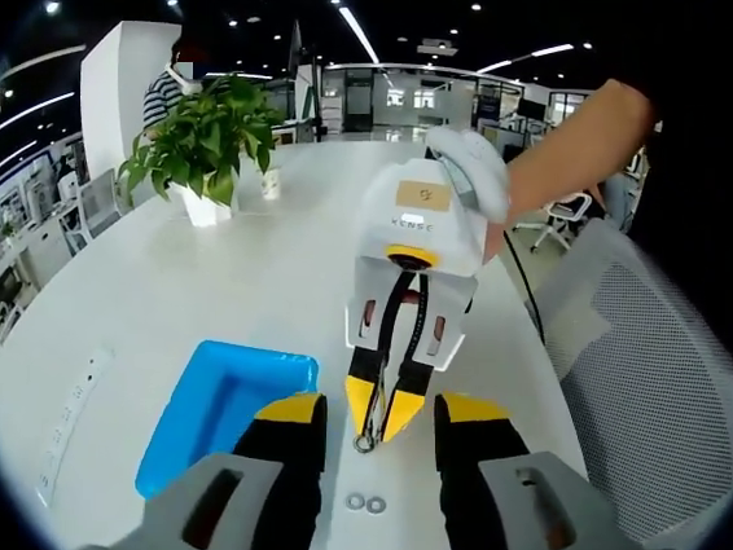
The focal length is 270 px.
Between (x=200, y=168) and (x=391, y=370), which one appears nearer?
(x=391, y=370)

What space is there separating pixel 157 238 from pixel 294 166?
63.6 centimetres

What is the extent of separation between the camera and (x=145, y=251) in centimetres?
48.2

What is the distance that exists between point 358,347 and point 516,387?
18.1 centimetres

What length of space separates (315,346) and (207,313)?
0.168 meters

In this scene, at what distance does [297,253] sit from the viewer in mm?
456

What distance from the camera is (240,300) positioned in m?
0.354

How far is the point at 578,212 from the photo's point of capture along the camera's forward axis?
61.55 inches

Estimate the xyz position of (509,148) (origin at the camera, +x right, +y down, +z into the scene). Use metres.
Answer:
(2.596, -2.328, 4.123)

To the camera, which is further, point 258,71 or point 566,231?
point 258,71

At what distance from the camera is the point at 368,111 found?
5.210m

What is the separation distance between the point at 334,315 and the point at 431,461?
204mm

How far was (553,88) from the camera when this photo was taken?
4.070 m

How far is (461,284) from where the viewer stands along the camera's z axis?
6.77 inches

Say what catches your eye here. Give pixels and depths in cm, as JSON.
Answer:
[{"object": "tweezers", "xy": [373, 417], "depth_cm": 17.5}]

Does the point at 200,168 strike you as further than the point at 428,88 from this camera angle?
No

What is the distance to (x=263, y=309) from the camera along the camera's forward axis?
0.340 metres

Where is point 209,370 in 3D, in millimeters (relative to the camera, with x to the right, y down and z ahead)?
(-154, 93, 223)
